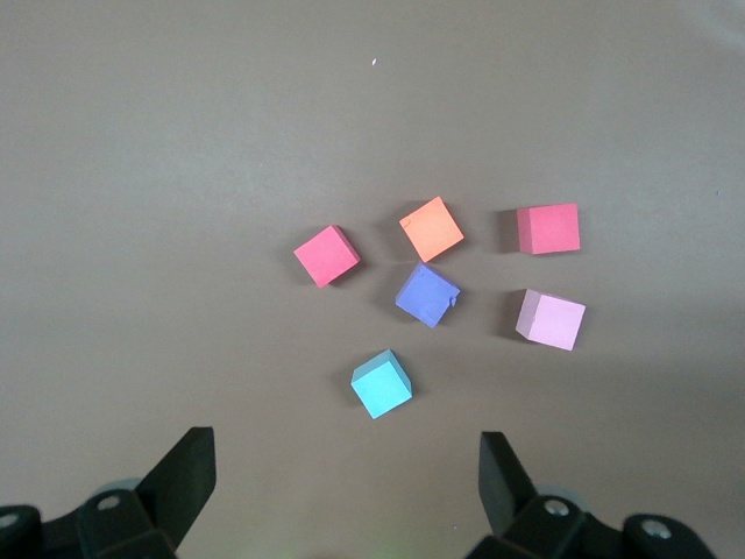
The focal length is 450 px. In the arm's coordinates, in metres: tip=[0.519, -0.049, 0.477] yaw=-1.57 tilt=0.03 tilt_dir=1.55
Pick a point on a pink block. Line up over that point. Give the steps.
Pink block: pixel (327, 255)
Going straight down, the gripper lands at: (379, 298)
Gap right in the image ≈ -0.064 m
Gap up in the image ≈ 0.063 m
Image right, in the arm's axes = (cos(yaw), sin(yaw)) = (cos(-1.57), sin(-1.57)) = (0.001, -1.000)
Image up, in the arm's axes = (-sin(yaw), cos(yaw)) = (1.000, 0.001)
Move = gap right × image right + gap up × image up = -0.064 × (0.001, -1.000) + 0.063 × (1.000, 0.001) = (0.063, 0.064) m
Target = tip + move = (0.519, -0.049) + (0.063, 0.064) = (0.582, 0.015) m
Length of the move = √(0.063² + 0.064²) = 0.090 m
Already lined up (within 0.02 m)? 0.090 ≥ 0.02, so no
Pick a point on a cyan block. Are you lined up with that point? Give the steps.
Cyan block: pixel (381, 383)
Going straight down, the gripper lands at: (379, 298)
Gap right in the image ≈ 0.002 m
Gap up in the image ≈ -0.108 m
Image right, in the arm's axes = (cos(yaw), sin(yaw)) = (cos(-1.57), sin(-1.57)) = (0.001, -1.000)
Image up, in the arm's axes = (-sin(yaw), cos(yaw)) = (1.000, 0.001)
Move = gap right × image right + gap up × image up = 0.002 × (0.001, -1.000) + (-0.108) × (1.000, 0.001) = (-0.108, -0.002) m
Target = tip + move = (0.519, -0.049) + (-0.108, -0.002) = (0.411, -0.051) m
Length of the move = √((-0.108)² + (-0.002)²) = 0.108 m
Lined up (within 0.02 m)? 0.108 ≥ 0.02, so no
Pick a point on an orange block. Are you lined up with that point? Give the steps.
Orange block: pixel (431, 227)
Going straight down, the gripper lands at: (379, 298)
Gap right in the image ≈ 0.069 m
Gap up in the image ≈ 0.097 m
Image right, in the arm's axes = (cos(yaw), sin(yaw)) = (cos(-1.57), sin(-1.57)) = (0.001, -1.000)
Image up, in the arm's axes = (-sin(yaw), cos(yaw)) = (1.000, 0.001)
Move = gap right × image right + gap up × image up = 0.069 × (0.001, -1.000) + 0.097 × (1.000, 0.001) = (0.097, -0.069) m
Target = tip + move = (0.519, -0.049) + (0.097, -0.069) = (0.616, -0.118) m
Length of the move = √(0.097² + (-0.069)²) = 0.119 m
Lined up (within 0.02 m)? 0.119 ≥ 0.02, so no
